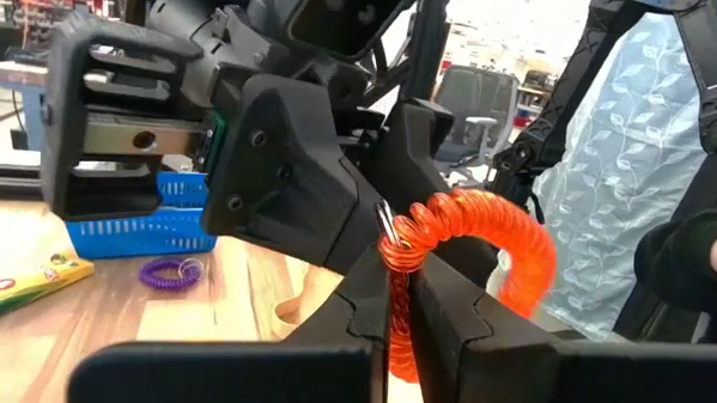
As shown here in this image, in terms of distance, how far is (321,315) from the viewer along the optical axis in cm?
6.8

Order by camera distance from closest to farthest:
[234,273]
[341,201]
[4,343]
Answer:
[341,201] < [4,343] < [234,273]

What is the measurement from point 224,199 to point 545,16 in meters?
3.937

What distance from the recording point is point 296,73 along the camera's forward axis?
0.155 meters

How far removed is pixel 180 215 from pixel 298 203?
0.309 meters

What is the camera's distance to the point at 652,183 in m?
1.449

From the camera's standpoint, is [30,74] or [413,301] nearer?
[413,301]

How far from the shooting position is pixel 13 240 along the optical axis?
0.384 meters

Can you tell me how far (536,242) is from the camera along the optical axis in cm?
10.2

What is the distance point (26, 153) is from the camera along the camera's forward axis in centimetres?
56.0

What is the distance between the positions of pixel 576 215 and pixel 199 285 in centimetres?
185.4

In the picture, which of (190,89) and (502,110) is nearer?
(190,89)

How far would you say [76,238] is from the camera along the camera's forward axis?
35.8cm

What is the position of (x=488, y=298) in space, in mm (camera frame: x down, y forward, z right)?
(18, 73, 25)

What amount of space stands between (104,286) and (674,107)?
1684 millimetres

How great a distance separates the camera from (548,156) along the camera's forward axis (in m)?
0.632

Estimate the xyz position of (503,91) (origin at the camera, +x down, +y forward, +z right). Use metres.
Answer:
(-0.732, 2.562, 0.963)
